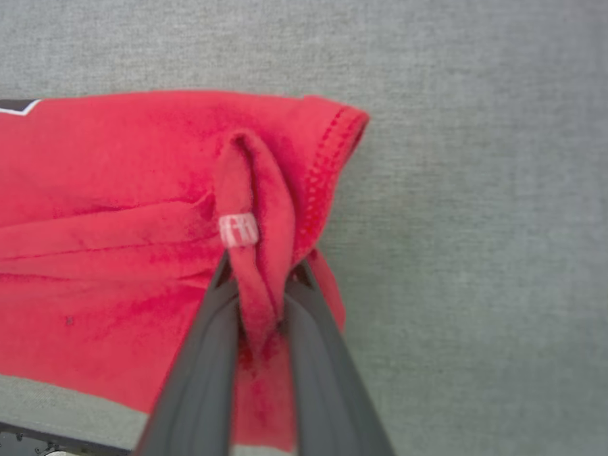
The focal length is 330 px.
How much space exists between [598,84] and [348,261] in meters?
0.108

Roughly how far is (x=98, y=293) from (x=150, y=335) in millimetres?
29

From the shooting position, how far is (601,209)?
0.124 meters

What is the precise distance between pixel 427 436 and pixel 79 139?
17.6 centimetres

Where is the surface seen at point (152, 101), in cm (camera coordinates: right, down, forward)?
(-5.5, -4.7, 11.4)

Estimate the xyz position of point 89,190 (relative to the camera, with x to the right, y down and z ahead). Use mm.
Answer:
(-83, -15, 117)

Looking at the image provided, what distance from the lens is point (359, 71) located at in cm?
12.6

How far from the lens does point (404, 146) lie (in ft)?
0.413

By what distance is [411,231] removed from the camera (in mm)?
127

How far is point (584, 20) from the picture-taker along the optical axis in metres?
0.124

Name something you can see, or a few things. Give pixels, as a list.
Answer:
- stitched hem (328, 148)

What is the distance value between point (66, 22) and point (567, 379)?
248 millimetres

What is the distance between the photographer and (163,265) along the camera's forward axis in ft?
0.388

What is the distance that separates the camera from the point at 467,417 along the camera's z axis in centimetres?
13.1

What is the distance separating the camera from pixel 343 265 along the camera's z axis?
0.128m
